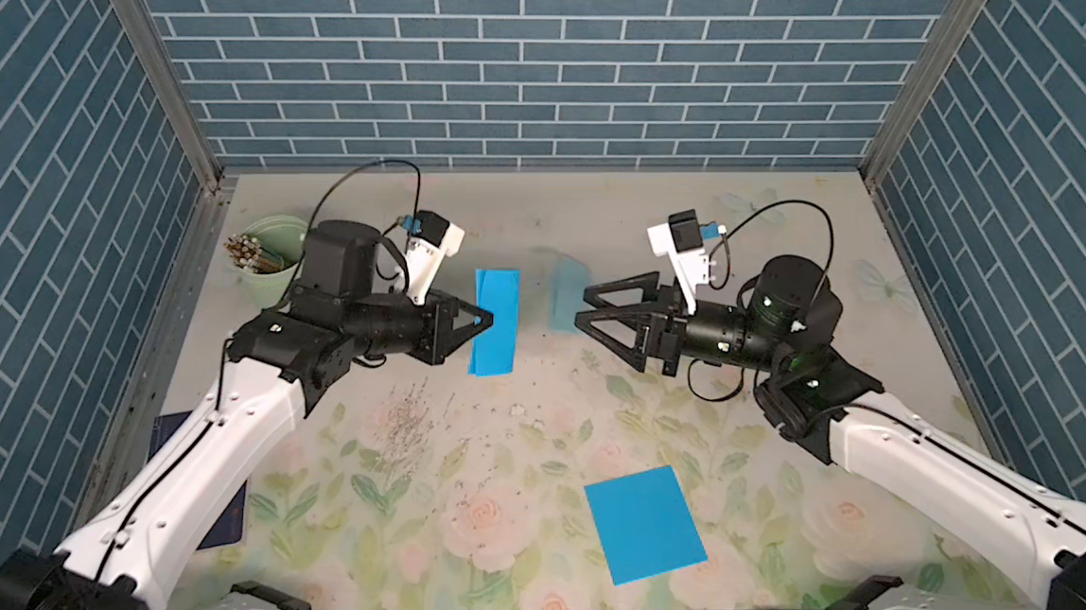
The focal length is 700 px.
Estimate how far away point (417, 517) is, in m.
0.85
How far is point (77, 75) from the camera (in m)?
0.89
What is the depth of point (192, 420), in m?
0.50
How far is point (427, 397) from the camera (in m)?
0.96
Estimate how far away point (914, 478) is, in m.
0.52
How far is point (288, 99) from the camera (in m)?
1.16
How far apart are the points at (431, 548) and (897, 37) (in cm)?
99.0
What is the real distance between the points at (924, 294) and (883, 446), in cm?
69.7
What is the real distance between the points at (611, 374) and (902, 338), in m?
0.45
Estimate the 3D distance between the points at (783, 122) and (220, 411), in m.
1.01
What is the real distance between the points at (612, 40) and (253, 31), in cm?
54.6
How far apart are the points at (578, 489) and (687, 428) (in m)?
0.17
